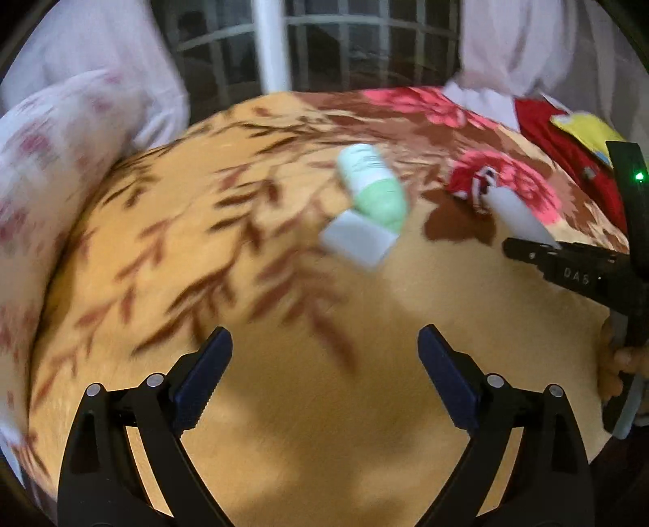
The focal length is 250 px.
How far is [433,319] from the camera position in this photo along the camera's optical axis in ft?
0.536

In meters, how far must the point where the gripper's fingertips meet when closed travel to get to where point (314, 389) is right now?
0.035

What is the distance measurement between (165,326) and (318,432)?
0.451 ft

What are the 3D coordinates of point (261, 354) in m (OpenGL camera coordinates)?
(-0.039, -0.055, -0.141)

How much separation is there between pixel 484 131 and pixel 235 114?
0.513m

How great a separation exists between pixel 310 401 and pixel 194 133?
20.25 inches

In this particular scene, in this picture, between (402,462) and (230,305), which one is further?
(230,305)

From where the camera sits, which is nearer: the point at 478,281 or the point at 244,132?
the point at 478,281

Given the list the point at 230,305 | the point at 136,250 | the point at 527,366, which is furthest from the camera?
the point at 136,250

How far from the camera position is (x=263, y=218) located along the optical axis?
232 mm

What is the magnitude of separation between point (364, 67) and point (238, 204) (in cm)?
58.1

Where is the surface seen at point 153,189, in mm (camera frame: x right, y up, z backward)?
(-254, 108, -291)

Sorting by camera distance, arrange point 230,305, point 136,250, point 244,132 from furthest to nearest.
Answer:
point 244,132 > point 136,250 > point 230,305

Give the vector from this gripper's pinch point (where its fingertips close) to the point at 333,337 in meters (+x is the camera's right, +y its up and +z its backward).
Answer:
(0.004, -0.011, -0.021)

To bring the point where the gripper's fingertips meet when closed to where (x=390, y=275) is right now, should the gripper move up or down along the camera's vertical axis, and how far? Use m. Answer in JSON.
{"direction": "up", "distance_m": 0.025}

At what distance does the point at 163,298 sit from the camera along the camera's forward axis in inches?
6.98

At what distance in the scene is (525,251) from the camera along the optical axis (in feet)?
0.509

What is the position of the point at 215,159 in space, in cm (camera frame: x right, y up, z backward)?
(-16.7, 15.7, -32.6)

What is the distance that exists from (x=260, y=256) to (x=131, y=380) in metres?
0.146

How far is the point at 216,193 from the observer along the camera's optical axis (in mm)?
259

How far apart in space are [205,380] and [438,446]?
0.112 metres

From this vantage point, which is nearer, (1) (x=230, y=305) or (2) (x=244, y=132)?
(1) (x=230, y=305)

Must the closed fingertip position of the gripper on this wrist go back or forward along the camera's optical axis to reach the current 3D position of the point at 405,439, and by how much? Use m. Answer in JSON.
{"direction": "back", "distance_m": 0.034}

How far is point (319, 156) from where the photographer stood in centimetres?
30.3

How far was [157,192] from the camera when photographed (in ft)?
0.928

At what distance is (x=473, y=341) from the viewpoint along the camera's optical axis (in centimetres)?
14.0

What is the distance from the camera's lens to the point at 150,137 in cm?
38.5
